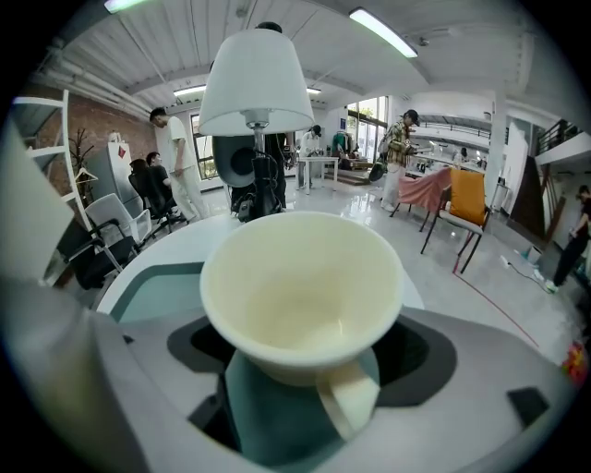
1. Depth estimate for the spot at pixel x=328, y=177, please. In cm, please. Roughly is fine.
409 centimeters
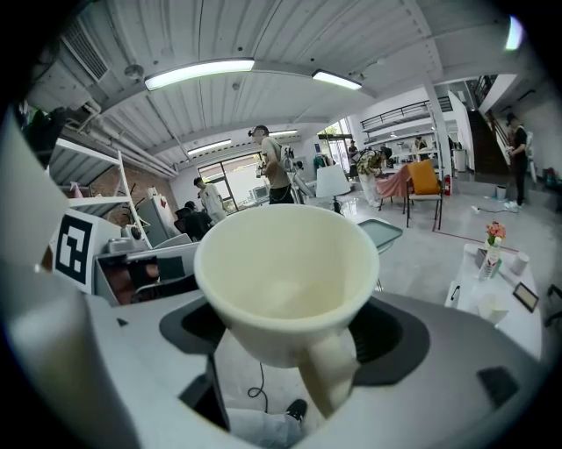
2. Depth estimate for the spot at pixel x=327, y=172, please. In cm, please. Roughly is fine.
70 centimeters
